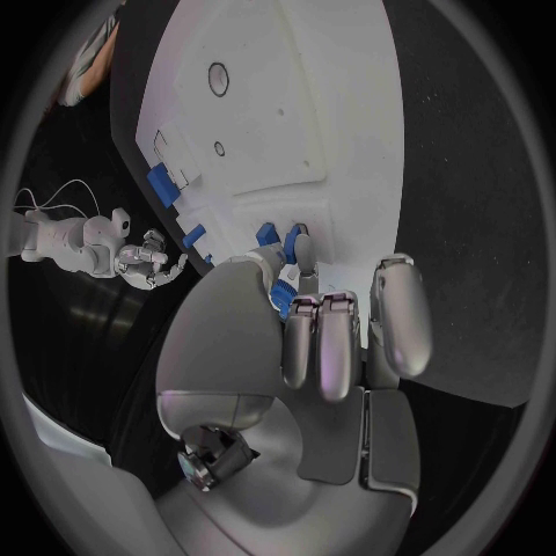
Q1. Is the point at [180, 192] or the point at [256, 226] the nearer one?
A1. The point at [256, 226].

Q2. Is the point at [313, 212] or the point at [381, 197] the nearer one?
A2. The point at [381, 197].

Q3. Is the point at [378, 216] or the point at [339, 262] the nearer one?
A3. The point at [378, 216].

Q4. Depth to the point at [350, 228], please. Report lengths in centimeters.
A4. 11.6cm.

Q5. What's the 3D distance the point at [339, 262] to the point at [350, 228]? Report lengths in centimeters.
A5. 3.7cm.

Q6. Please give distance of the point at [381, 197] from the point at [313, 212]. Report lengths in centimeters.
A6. 5.2cm.

